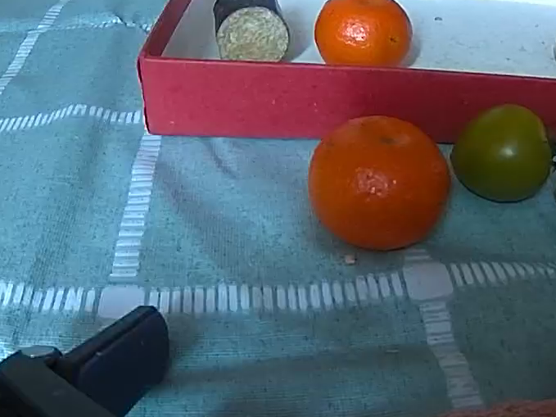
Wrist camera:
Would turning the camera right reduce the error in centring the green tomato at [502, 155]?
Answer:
yes
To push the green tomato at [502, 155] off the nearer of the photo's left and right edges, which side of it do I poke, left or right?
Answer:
left
